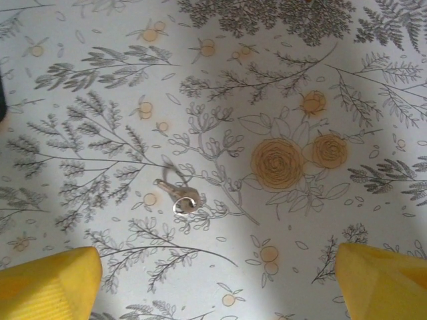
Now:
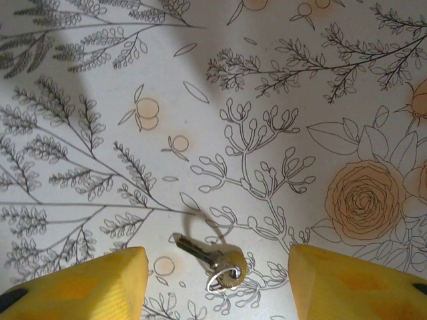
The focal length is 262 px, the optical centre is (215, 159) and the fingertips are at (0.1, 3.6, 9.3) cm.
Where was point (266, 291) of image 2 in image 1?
[213, 219]
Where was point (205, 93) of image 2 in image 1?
[178, 99]
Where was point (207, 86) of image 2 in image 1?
[179, 95]
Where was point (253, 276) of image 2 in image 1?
[205, 209]
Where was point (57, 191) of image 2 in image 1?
[92, 152]
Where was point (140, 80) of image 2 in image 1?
[142, 92]
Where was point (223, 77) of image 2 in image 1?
[189, 90]
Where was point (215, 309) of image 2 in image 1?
[180, 230]
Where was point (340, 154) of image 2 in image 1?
[259, 134]
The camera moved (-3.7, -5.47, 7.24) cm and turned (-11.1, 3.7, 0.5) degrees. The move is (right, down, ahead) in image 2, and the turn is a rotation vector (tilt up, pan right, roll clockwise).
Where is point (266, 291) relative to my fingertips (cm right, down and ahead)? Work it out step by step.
In image 1: (213, 219)
Lens distortion: small
With the camera's turn undone = (213, 219) rotated by (11.1, -3.7, -0.5) degrees = (197, 167)
Parallax in y = 167 - 291 = -124 px
Pixels from centre = 167 - 159 = 8 px
Depth = (focal length * move down - pixels from centre * move ahead) / parallax = (262 * (-5.47) - 8 * 7.24) / (-124) = (-1433.14 - 57.92) / (-124) = -1491.06 / (-124) = 12.0 cm
Right of the camera = (x - centre x) * depth / focal length = (266 - 215) * 12.0 / 262 = 2.3 cm
Down from the camera = (y - centre y) * depth / focal length = (291 - 159) * 12.0 / 262 = 6.0 cm
From the fingertips = (right, down, depth) - fingertips = (2.3, 6.0, 12.0) - (0.1, 3.6, 9.3) = (2.2, 2.4, 2.7) cm
Would closing now pinch that exact spot? no
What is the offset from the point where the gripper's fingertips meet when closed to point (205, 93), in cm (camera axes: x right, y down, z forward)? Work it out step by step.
In image 1: (178, 99)
Lens distortion: small
With the camera's turn undone = (178, 99) rotated by (11.1, -3.7, -0.5) degrees = (157, 42)
Parallax in y = 42 - 93 = -51 px
Pixels from centre = 42 - 159 = -117 px
Depth = (focal length * move down - pixels from centre * move ahead) / parallax = (262 * (-5.47) - (-117) * 7.24) / (-51) = (-1433.14 - (-847.08)) / (-51) = -586.06 / (-51) = 11.5 cm
Right of the camera = (x - centre x) * depth / focal length = (205 - 215) * 11.5 / 262 = -0.4 cm
Down from the camera = (y - centre y) * depth / focal length = (93 - 159) * 11.5 / 262 = -2.9 cm
From the fingertips = (right, down, depth) - fingertips = (-0.4, -2.9, 11.5) - (0.1, 3.6, 9.3) = (-0.5, -6.5, 2.2) cm
Would closing now pinch that exact spot? no
